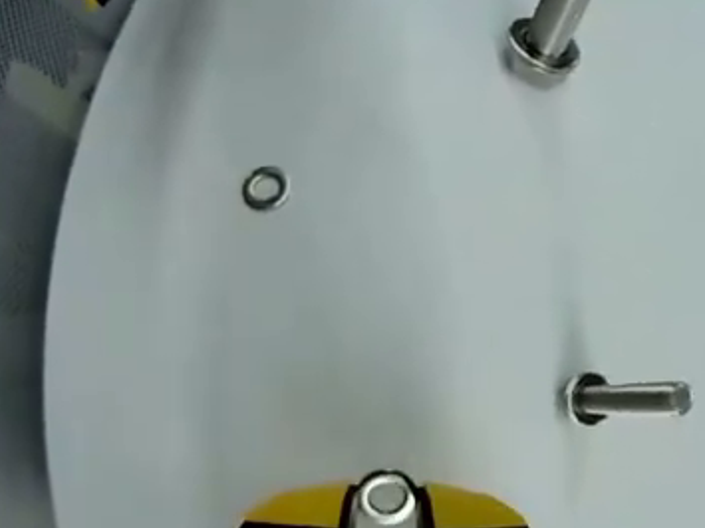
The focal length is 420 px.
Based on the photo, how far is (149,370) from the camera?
0.147 metres

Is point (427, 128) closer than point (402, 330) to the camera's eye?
No

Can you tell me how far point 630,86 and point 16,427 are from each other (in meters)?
0.357

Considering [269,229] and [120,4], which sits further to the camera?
[120,4]

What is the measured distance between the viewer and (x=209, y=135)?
17.6cm

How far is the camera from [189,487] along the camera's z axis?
134mm

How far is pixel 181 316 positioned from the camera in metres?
0.153

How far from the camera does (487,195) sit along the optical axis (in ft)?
0.523

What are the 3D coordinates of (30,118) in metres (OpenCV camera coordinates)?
(-0.206, -0.099, 0.200)

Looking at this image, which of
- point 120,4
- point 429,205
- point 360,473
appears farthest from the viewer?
point 120,4

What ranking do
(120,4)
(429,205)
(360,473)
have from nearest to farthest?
(360,473) < (429,205) < (120,4)

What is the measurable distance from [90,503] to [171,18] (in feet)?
0.848

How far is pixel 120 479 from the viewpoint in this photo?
13.5 centimetres

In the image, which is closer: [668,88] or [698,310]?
[698,310]

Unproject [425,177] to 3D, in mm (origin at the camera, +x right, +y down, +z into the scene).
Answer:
(29, -34, 163)

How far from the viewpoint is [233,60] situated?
0.189 meters

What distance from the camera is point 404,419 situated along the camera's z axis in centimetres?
13.7

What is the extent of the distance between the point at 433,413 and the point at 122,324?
12.7cm

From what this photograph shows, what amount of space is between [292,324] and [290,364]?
0.014 meters

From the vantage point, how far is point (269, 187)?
0.165 metres

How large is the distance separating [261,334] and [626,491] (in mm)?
157

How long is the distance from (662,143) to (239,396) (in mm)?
227

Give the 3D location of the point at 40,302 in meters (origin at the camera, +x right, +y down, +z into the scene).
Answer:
(-0.179, 0.017, 0.193)
